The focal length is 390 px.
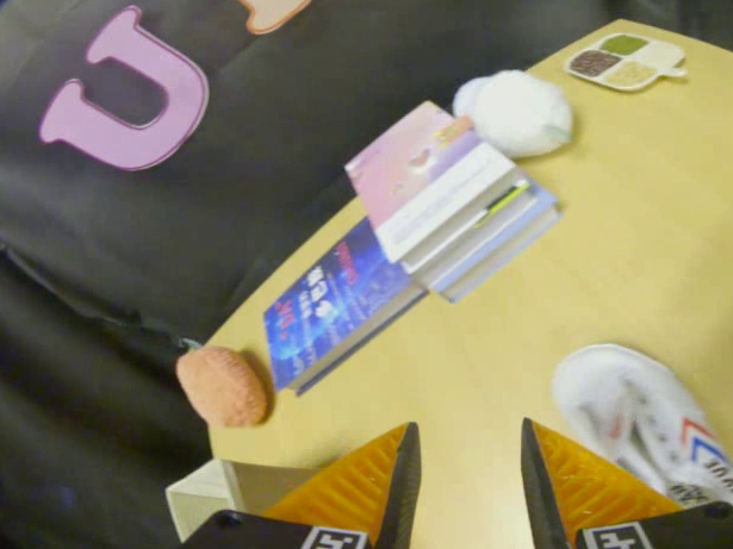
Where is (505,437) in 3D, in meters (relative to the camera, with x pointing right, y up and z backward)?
(0.122, -0.176, -0.318)

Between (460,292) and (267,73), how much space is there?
510 mm

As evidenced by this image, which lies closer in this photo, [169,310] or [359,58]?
[359,58]

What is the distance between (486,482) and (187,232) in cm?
72.2

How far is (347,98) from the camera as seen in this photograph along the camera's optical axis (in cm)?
62.0

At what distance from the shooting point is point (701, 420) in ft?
0.61

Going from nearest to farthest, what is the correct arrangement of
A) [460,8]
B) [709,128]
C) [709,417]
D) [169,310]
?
[709,417]
[709,128]
[460,8]
[169,310]

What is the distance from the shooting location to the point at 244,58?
52.7 centimetres

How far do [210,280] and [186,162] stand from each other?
30.9 cm

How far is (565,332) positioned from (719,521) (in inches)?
12.02

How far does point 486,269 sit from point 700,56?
525 millimetres

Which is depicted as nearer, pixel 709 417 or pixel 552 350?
pixel 709 417

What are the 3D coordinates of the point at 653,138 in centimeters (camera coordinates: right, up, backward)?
(32.6, 19.5, -34.5)

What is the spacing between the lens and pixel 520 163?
0.46 metres

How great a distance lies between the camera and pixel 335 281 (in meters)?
0.54

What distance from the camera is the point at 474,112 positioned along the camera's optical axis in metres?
0.41

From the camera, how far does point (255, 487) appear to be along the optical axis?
0.31 meters

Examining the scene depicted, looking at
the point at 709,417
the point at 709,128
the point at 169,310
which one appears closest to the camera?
the point at 709,417

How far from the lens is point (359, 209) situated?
67.1cm

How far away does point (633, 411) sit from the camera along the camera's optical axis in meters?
0.23

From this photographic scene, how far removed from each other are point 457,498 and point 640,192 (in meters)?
0.42

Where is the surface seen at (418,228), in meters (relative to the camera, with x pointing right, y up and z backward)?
(0.051, 0.053, -0.385)

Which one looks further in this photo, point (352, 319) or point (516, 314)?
point (352, 319)
